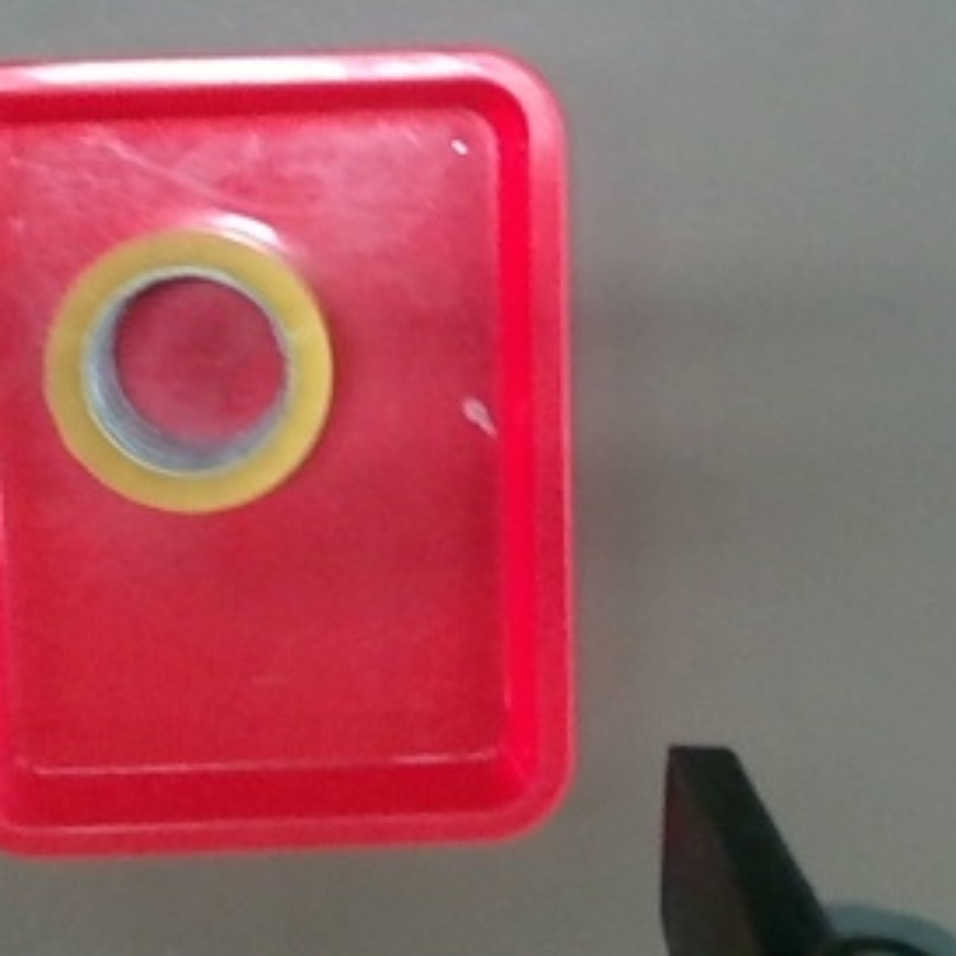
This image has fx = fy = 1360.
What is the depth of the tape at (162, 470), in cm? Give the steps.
True size: about 11.3 cm
Opposite edges: (43, 371), (330, 371)
Size in pixels = 330 - 43 = 287 px
Distance = focal length * true size / size in pixels = 1360 * 11.3 / 287 = 53.5 cm
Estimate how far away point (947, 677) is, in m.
0.60
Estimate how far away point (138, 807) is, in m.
0.58
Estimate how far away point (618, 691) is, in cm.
59.9
